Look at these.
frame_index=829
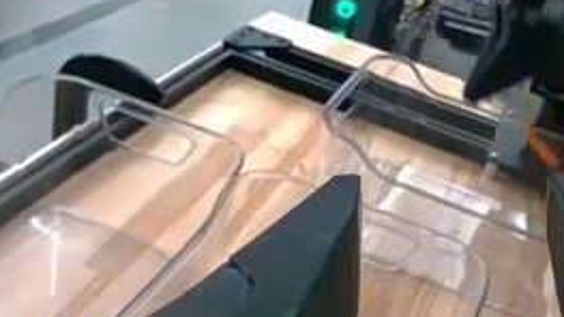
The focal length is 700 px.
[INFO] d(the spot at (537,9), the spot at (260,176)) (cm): 29.0
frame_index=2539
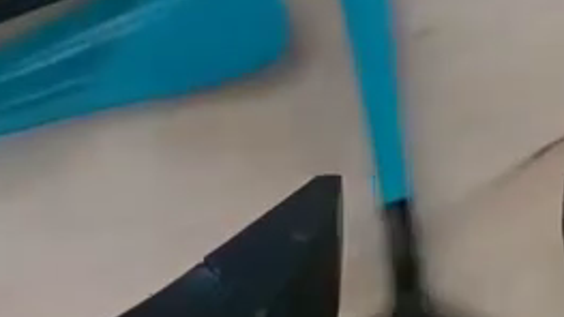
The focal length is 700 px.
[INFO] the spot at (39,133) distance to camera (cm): 11.4
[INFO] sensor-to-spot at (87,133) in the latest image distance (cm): 11.4
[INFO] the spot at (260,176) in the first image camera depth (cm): 63.7
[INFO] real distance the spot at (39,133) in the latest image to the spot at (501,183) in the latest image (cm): 7.5
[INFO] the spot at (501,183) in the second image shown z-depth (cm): 11.8
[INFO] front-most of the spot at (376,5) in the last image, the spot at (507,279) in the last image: spot at (376,5) in the last image
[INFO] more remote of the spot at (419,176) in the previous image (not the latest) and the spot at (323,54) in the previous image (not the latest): spot at (323,54) in the previous image (not the latest)
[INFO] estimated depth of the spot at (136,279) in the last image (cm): 12.6
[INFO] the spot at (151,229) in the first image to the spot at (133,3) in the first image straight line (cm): 267.8
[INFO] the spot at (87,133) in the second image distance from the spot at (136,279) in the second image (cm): 2.8
